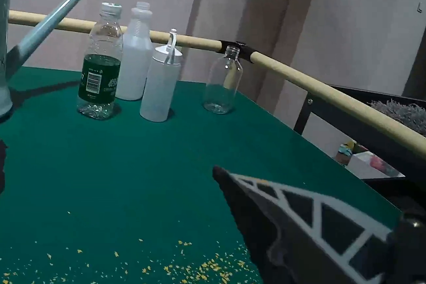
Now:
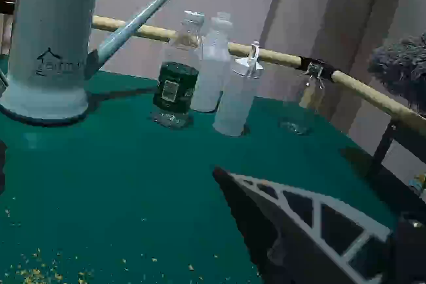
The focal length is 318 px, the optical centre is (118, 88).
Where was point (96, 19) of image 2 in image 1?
[14, 15]
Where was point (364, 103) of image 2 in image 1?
[287, 83]
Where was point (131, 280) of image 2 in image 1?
[58, 274]
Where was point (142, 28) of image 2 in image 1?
[63, 21]
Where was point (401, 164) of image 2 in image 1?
[323, 134]
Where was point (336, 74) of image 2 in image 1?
[254, 55]
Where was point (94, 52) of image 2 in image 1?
[15, 48]
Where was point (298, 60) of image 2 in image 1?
[218, 43]
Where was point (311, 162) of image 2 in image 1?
[233, 139]
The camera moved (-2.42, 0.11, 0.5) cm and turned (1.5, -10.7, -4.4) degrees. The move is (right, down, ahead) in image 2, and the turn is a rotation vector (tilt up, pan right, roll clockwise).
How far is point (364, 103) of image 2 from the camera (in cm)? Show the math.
In image 1: (287, 83)
Lens distortion: too large to triangulate
Depth by eye ~ 172.9 cm
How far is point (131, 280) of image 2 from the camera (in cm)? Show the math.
In image 1: (58, 274)
Lens distortion: too large to triangulate
Depth by eye ~ 24.3 cm
